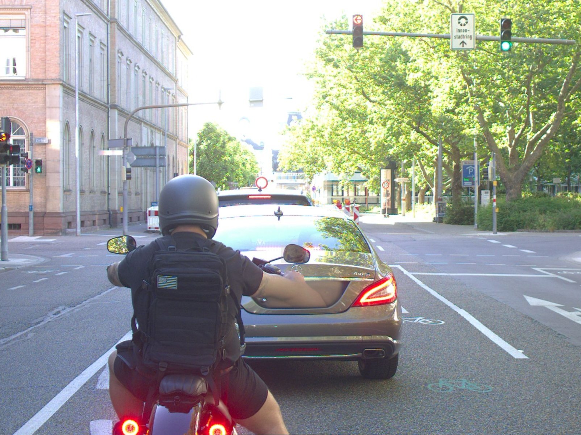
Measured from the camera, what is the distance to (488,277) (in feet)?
78.6

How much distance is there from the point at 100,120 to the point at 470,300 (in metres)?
39.0

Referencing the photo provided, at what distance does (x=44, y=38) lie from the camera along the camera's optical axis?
48.4 m

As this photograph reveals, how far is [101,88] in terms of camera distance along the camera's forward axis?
55.2 m

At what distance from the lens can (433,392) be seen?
384 inches

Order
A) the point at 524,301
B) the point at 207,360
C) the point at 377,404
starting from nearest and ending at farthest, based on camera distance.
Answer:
the point at 207,360
the point at 377,404
the point at 524,301

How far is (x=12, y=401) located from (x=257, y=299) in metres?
4.76

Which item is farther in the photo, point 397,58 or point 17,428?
point 397,58

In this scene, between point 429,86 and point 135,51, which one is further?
point 429,86

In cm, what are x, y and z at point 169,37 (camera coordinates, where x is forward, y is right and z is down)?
(7976, -774, -1145)

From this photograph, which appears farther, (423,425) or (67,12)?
(67,12)

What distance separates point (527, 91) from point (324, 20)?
2612 centimetres

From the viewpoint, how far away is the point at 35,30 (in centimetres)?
4888

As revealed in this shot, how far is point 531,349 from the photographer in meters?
12.5

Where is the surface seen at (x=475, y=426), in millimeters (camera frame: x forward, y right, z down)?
(8279, 1232, 1386)

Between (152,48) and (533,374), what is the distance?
203ft

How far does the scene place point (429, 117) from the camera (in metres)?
69.6

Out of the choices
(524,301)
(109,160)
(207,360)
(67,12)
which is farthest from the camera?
(109,160)

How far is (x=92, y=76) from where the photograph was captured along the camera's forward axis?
53.9 m

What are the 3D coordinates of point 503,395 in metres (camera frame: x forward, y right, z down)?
(9.72, 1.66, 1.38)

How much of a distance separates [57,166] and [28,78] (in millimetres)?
3559

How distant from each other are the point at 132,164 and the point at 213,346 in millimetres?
59227

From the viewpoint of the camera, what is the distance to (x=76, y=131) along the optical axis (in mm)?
50606
